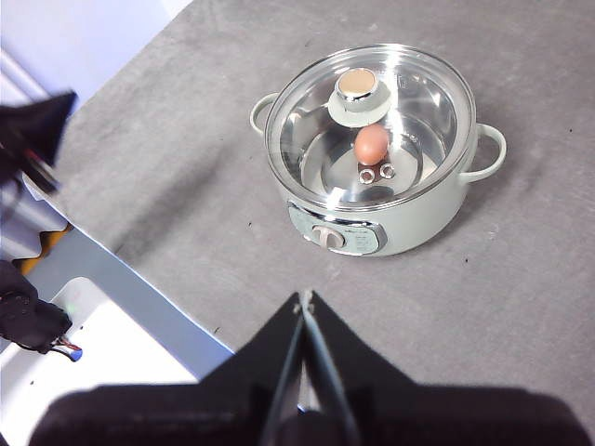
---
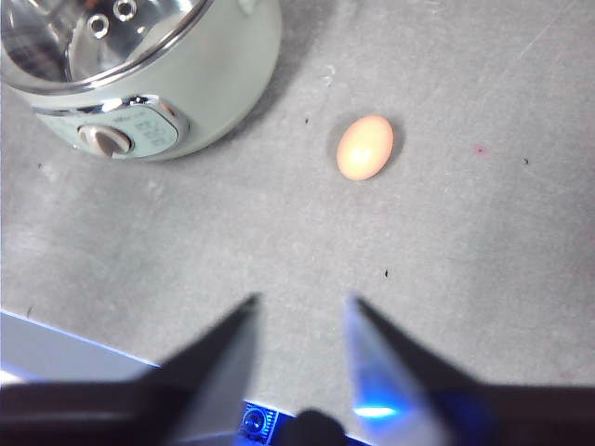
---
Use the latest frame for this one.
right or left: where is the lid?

left

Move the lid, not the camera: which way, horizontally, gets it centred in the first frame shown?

left

